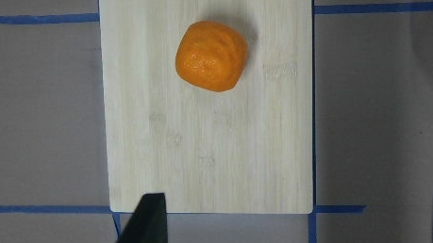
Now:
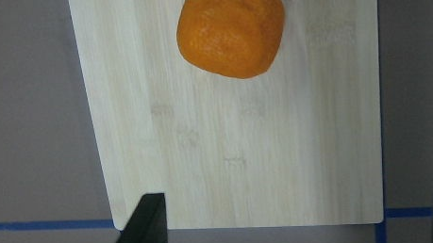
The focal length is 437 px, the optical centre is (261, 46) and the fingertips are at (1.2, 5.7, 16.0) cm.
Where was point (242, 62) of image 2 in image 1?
[216, 77]
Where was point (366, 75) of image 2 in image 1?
[303, 100]
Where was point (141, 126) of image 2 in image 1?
[140, 129]
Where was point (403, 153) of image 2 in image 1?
[328, 160]
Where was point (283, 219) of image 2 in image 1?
[238, 208]
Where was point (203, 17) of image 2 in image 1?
[194, 47]
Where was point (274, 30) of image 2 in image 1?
[238, 59]
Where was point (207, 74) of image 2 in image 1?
[192, 91]
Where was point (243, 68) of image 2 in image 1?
[217, 82]
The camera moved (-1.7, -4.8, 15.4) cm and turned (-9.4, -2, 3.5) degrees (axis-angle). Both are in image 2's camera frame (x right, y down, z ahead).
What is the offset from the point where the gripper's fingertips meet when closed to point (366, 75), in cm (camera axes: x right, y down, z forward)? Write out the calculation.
Match in image 1: (303, 100)
Lens distortion: small
Corrected for the turn = (303, 100) rotated by (9.4, 2, -3.5) degrees = (319, 25)
Disparity in y = 25 − 75 = -50 px
Pixels from centre = 25 − 46 = -21 px
Depth = (focal length × move down − pixels from centre × move ahead) / disparity = (437 × (-4.8) − (-21) × 15.4) / (-50) = (-2097.6 − (-323.4)) / (-50) = -1774.2 / (-50) = 35.5 cm
Right of the camera = (x − centre x) × depth / focal length = (366 − 261) × 35.5 / 437 = 8.5 cm
Down from the camera = (y − centre y) × depth / focal length = (75 − 46) × 35.5 / 437 = 2.4 cm
From the fingertips = (right, down, depth) − fingertips = (8.5, 2.4, 35.5) − (1.2, 5.7, 16.0) = (7.3, -3.3, 19.5) cm
Between the fingers? no
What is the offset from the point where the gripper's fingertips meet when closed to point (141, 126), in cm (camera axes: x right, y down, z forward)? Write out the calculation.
Match in image 1: (140, 129)
Lens distortion: small
Corrected for the turn = (140, 129) rotated by (9.4, 2, -3.5) degrees = (161, 63)
Disparity in y = 63 − 126 = -63 px
Pixels from centre = 63 − 46 = 17 px
Depth = (focal length × move down − pixels from centre × move ahead) / disparity = (437 × (-4.8) − 17 × 15.4) / (-63) = (-2097.6 − 261.8) / (-63) = -2359.4 / (-63) = 37.5 cm
Right of the camera = (x − centre x) × depth / focal length = (141 − 261) × 37.5 / 437 = -10.3 cm
Down from the camera = (y − centre y) × depth / focal length = (126 − 46) × 37.5 / 437 = 6.9 cm
From the fingertips = (right, down, depth) − fingertips = (-10.3, 6.9, 37.5) − (1.2, 5.7, 16.0) = (-11.5, 1.2, 21.5) cm
Between the fingers? no
